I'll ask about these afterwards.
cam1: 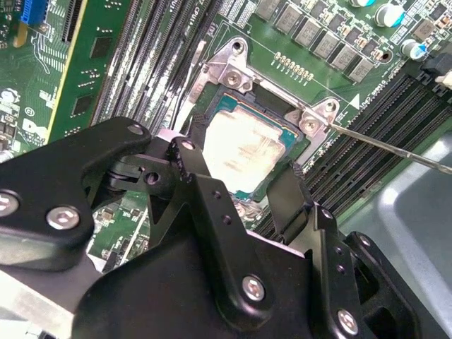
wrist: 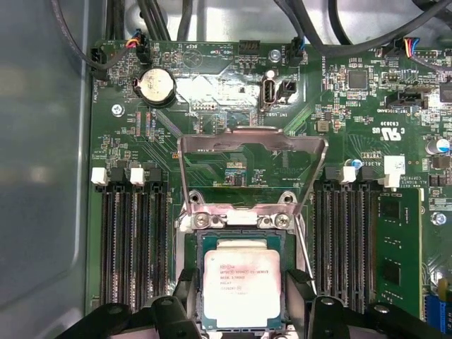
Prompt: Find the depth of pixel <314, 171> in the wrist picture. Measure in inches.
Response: The camera is 6.5 inches from pixel <314, 171> in the wrist picture.

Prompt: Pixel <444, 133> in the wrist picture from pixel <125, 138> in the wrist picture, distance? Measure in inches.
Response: Best guess: 7.7 inches.

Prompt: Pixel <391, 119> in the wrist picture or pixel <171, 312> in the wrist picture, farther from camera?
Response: Pixel <391, 119> in the wrist picture is deeper.

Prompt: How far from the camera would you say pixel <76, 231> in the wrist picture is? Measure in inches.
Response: That's 6.1 inches.

